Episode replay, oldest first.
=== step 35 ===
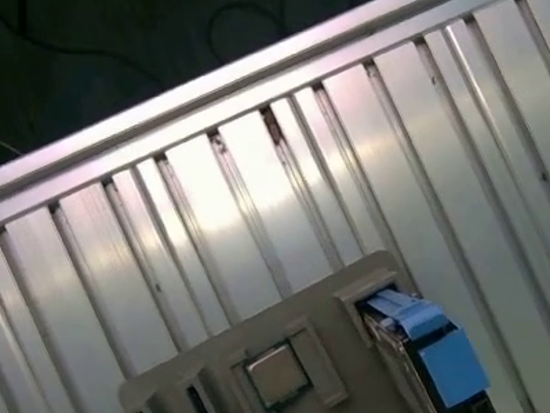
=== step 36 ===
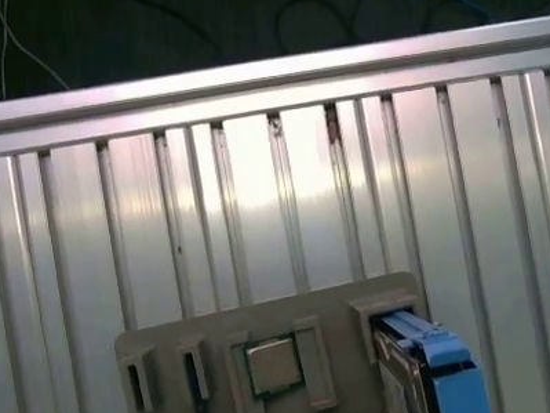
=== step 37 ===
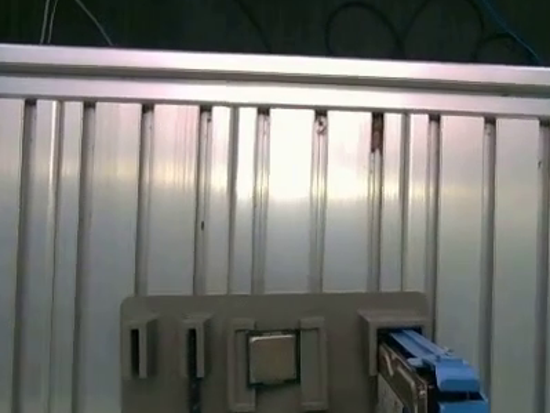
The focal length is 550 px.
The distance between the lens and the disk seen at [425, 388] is 22.4 cm.
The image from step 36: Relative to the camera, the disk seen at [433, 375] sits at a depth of 22.1 cm.
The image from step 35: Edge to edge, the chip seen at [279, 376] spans 3.1 cm.
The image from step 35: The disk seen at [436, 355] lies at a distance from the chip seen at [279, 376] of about 16.2 cm.
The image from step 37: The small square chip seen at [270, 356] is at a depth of 35.8 cm.
